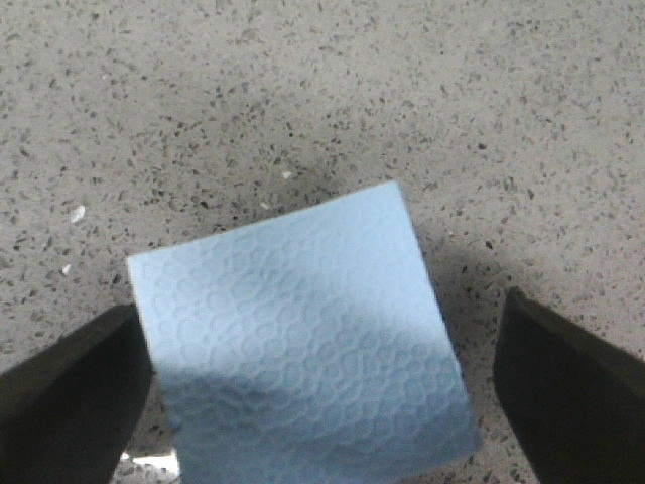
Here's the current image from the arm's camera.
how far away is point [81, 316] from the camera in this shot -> About 15.3 cm
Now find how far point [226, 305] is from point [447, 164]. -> About 10.7 cm
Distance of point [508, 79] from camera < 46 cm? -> Yes
